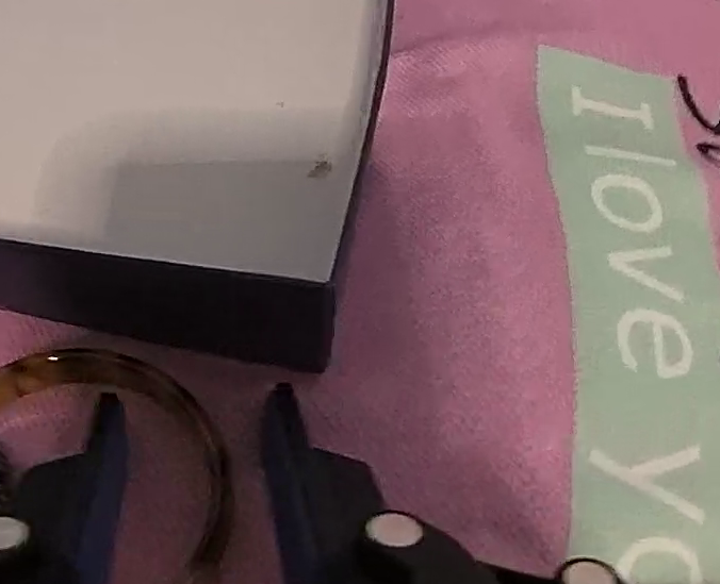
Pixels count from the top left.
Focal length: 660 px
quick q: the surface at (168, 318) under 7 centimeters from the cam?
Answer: No
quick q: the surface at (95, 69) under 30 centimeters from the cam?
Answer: Yes
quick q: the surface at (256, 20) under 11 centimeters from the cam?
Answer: No
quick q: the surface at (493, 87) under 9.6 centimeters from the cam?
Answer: No
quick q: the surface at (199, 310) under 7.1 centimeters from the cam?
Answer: No
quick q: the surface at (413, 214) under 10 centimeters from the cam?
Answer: No
